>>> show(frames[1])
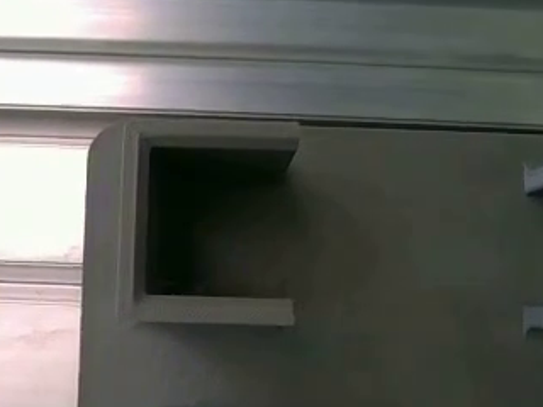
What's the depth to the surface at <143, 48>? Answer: 6.9 inches
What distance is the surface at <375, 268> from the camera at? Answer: 6.5 inches
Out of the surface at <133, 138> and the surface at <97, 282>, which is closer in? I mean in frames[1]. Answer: The surface at <133, 138>
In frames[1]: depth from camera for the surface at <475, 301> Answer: 6.5 inches
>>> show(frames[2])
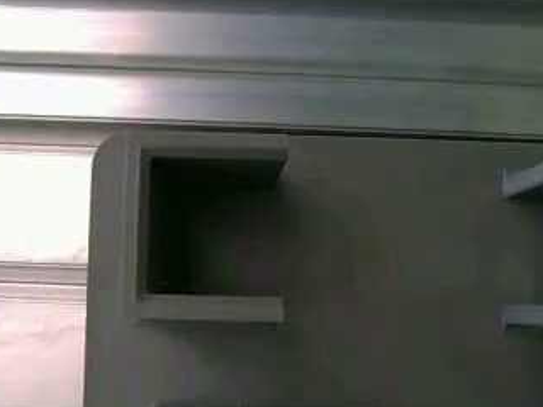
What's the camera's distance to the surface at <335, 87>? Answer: 7.5 inches
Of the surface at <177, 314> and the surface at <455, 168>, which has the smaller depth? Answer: The surface at <177, 314>
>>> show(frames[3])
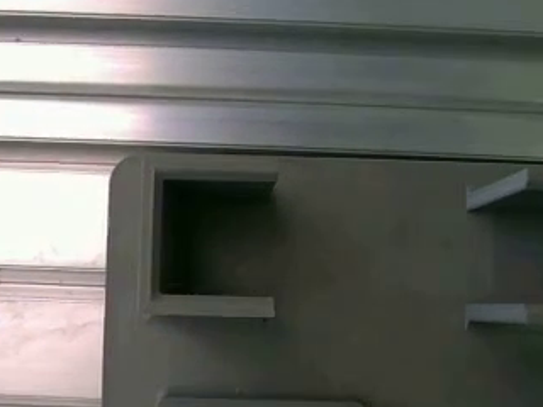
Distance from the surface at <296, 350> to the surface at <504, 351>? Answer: 2.5 inches
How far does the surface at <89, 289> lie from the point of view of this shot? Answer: 8.0 inches
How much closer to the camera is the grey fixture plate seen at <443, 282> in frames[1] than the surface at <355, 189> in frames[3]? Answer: 1.6 inches
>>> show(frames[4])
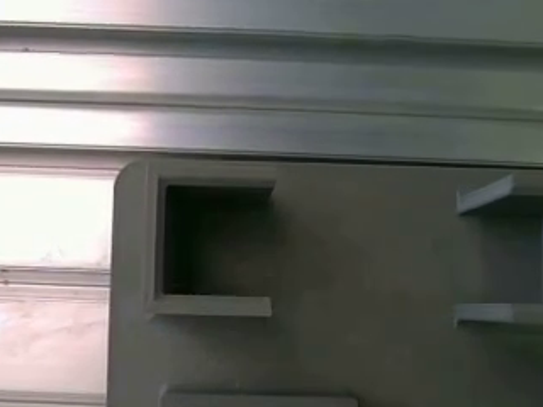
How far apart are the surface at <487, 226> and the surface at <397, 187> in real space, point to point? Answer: 1.2 inches
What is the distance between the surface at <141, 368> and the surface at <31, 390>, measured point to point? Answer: 1.5 inches
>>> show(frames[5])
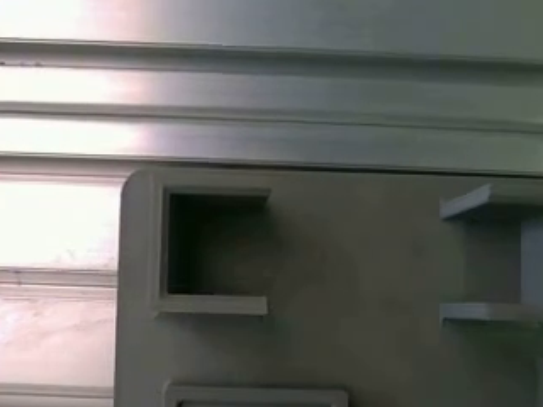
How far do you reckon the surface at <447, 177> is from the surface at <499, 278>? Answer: 1.5 inches
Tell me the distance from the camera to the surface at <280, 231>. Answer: 8.9 inches
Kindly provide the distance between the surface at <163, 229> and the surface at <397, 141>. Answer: 3.8 inches
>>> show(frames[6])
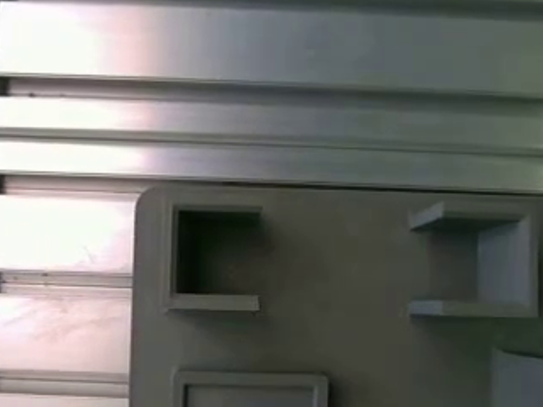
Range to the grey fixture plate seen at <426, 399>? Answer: 10.3 inches
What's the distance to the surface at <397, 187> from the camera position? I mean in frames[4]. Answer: 8.5 inches
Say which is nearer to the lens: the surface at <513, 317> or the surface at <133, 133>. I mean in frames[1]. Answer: The surface at <133, 133>
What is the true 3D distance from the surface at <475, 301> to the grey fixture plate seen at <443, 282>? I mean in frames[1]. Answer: 0.4 inches
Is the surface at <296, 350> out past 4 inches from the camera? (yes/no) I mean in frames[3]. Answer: Yes
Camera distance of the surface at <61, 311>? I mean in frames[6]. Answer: 10.3 inches
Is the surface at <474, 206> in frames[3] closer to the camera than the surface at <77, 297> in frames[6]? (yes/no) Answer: Yes
